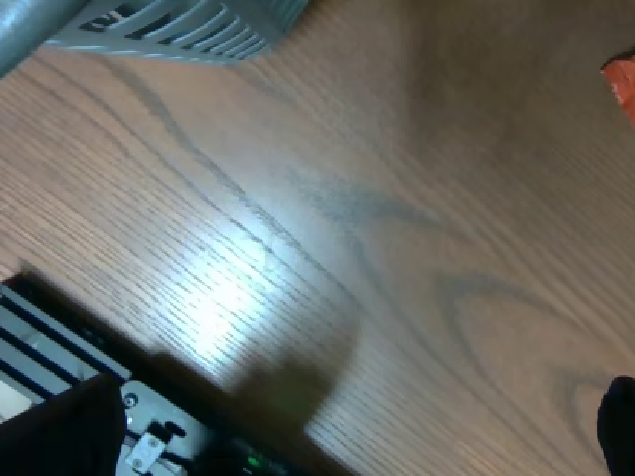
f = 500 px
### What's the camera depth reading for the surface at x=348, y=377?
I'd estimate 35.3 cm.

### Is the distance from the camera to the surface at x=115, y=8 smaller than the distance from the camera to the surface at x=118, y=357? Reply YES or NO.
YES.

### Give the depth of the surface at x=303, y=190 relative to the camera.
33.1 cm from the camera.

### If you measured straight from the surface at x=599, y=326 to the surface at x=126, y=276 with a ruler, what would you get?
It comes to 32.9 cm.

